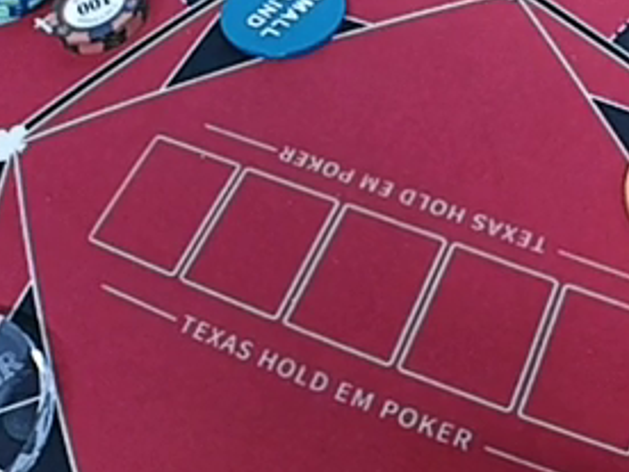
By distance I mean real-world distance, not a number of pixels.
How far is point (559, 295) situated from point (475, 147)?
6.0cm

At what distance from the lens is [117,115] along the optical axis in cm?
27.9

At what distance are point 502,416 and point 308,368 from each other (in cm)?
5.8

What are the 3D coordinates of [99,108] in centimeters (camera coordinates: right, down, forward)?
(-8.1, -4.7, 28.2)

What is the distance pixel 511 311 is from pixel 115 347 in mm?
122

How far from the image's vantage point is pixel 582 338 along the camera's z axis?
0.22 m

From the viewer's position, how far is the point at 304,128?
0.27 meters

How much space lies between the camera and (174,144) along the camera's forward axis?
10.61 inches

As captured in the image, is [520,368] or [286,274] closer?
[520,368]

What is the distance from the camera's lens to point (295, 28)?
28.7 centimetres

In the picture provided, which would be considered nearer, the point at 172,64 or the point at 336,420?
the point at 336,420

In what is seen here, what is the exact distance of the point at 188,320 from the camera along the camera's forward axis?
0.774ft

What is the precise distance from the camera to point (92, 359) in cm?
23.2

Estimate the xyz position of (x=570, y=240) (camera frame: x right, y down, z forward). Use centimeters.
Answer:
(8.1, 0.1, 23.6)

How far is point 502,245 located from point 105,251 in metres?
0.13

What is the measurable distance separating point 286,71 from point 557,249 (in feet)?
0.39

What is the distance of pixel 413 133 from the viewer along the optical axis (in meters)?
0.26

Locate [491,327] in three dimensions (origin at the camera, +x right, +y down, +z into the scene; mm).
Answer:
(52, 27, 224)

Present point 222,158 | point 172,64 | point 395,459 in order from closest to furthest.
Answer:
point 395,459
point 222,158
point 172,64

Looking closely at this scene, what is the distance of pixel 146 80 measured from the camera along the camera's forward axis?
0.29 meters

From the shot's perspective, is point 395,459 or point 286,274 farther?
point 286,274

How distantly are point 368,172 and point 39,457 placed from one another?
13.9 cm

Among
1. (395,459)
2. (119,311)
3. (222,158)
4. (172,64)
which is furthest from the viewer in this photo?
(172,64)
